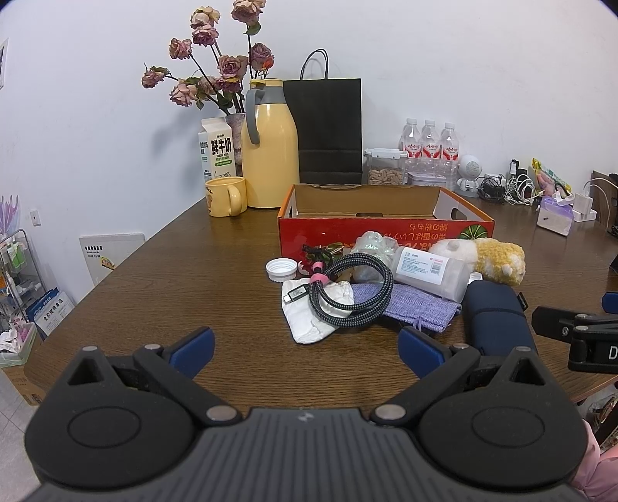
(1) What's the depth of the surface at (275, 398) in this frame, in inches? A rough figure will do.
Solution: 8 in
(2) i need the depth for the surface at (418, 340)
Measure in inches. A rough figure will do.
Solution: 5 in
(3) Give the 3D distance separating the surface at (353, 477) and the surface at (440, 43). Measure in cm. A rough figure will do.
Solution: 101 cm
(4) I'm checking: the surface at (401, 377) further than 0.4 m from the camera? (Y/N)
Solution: N
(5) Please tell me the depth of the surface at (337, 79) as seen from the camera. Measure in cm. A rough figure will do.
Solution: 64 cm
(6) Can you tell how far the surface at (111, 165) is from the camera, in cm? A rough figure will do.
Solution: 89 cm
